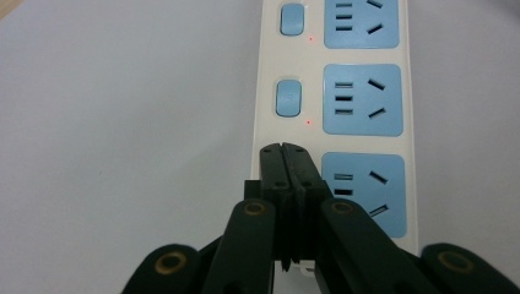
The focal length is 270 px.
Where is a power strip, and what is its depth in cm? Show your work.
Location: (335, 86)
Opposite edges: (255, 126), (412, 126)
Span in the image = 412 - 255 = 157 px
True span: about 7.0 cm
Depth = focal length * true span / span in the image = 270 * 7.0 / 157 = 12.0 cm
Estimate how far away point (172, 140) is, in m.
0.16
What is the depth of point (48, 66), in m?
0.19
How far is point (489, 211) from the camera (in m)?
0.13
